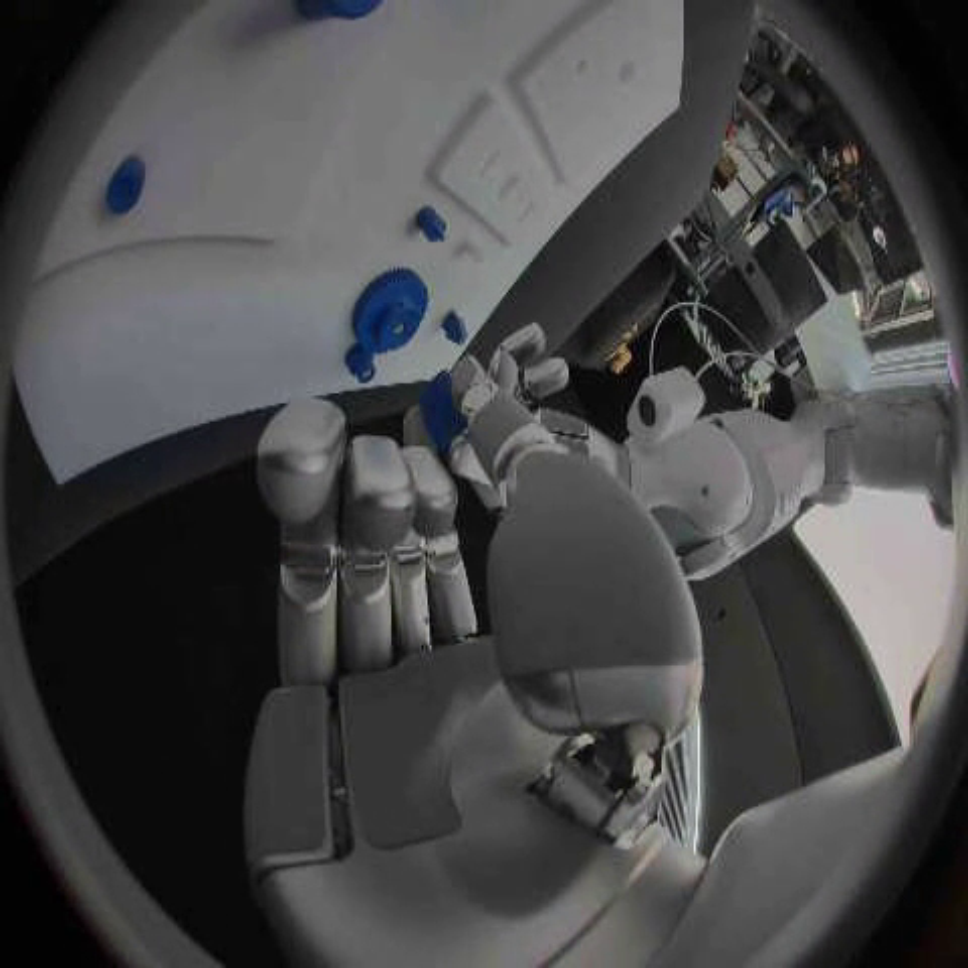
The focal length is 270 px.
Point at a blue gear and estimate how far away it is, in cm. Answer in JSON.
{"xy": [390, 313], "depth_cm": 16.7}
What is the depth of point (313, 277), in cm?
12.1
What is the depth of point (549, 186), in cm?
16.3
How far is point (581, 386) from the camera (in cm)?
235.4
